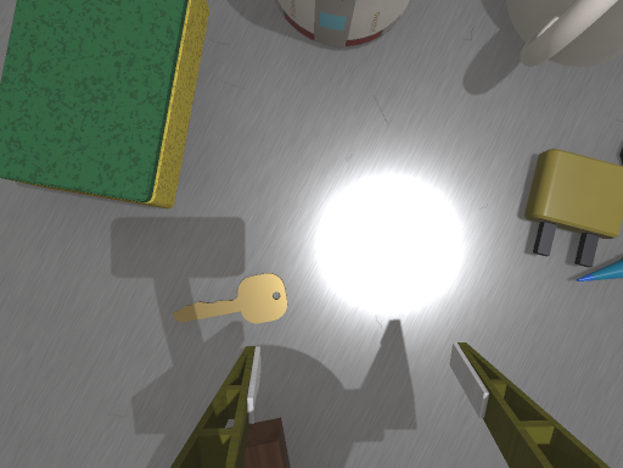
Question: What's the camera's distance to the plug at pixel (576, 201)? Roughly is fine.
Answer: Depth: 19 centimeters.

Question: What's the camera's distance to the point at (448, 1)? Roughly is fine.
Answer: Depth: 20 centimeters.

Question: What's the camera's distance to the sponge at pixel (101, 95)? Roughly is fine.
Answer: Depth: 16 centimeters.

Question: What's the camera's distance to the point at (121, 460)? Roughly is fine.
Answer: Depth: 19 centimeters.

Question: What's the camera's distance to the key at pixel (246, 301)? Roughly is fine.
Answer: Depth: 19 centimeters.

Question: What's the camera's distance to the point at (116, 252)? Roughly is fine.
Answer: Depth: 19 centimeters.

